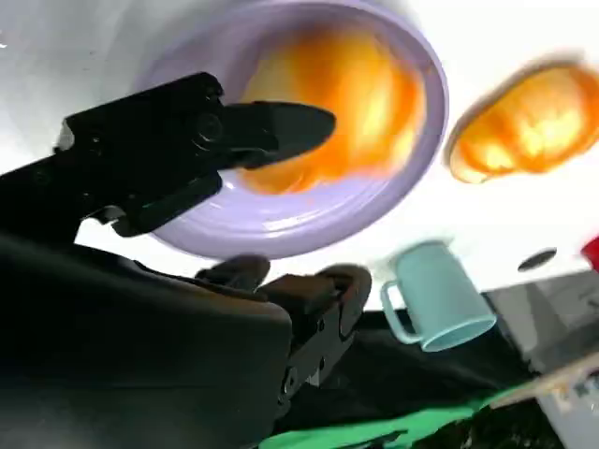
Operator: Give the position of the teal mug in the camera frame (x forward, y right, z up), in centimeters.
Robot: 34.2, 14.1, -8.0
